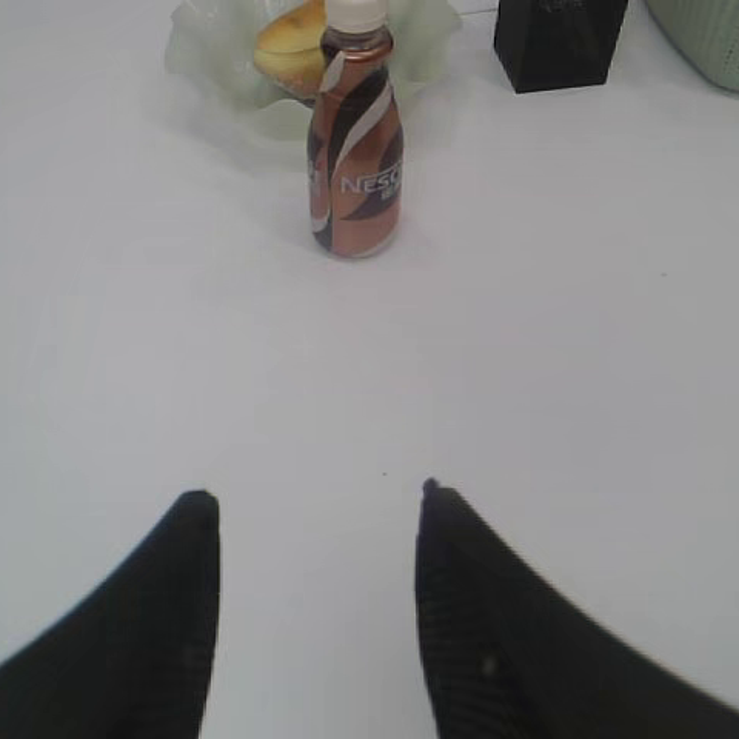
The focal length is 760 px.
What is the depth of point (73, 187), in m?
0.552
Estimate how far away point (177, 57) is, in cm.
56.0
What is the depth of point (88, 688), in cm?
6.8
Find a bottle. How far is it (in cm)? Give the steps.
Pixel: (356, 130)
Edges: (310, 129), (401, 129)
Apparent size = 401 − 310 = 91 px
Physical size ≈ 5.2 cm
Distance = focal length × physical size ÷ apparent size = 760 × 5.2 ÷ 91 = 43.4 cm
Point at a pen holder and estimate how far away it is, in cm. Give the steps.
Pixel: (555, 45)
Edges: (494, 46), (615, 46)
Apparent size = 615 − 494 = 121 px
Physical size ≈ 9.2 cm
Distance = focal length × physical size ÷ apparent size = 760 × 9.2 ÷ 121 = 57.8 cm
